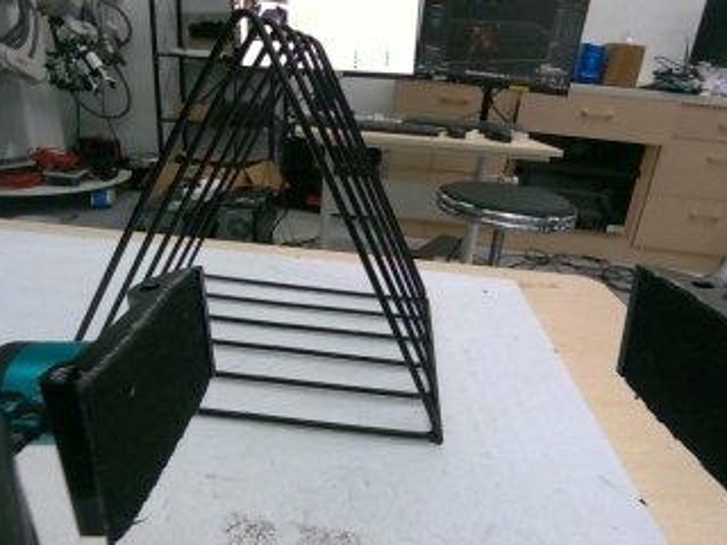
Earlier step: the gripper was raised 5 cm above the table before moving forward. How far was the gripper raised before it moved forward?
5 cm
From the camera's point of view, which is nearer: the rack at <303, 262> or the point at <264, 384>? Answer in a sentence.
Of the rack at <303, 262> and the point at <264, 384>, nearest the camera position is the point at <264, 384>.
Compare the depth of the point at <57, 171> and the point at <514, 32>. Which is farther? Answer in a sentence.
Between the point at <514, 32> and the point at <57, 171>, the one that lies farther from the camera is the point at <57, 171>.
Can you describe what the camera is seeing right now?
A black wire rack with a triangular shape stands on a table covered by a white sheet, between two dark gripper fingers. Behind it is a cluttered room with screens on a desk, a round black stool and light wood cabinets. Cables and other equipment are visible on the left.
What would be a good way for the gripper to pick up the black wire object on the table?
Grip its wires gently near the top.
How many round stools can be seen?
There is one round stool.
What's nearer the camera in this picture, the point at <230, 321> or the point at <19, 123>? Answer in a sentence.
The point at <230, 321> and the point at <19, 123> differ in depth, and the closer of them is the point at <230, 321>.
